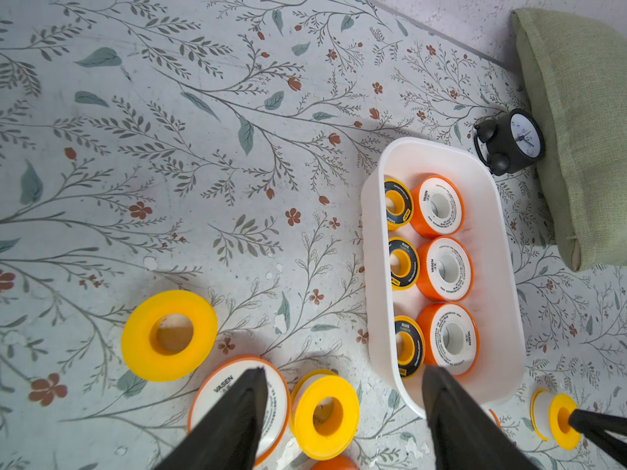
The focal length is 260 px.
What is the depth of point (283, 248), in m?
0.26
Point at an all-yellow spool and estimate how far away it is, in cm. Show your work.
Location: (156, 364)
Opposite edges: (135, 309), (202, 362)
Apparent size = √((202 - 135)² + (362 - 309)²) = 85 px
Actual size ≈ 5.8 cm
Distance = focal length × actual size / apparent size = 260 × 5.8 / 85 = 17.7 cm
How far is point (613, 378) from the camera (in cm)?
44.8
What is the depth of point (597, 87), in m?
0.37
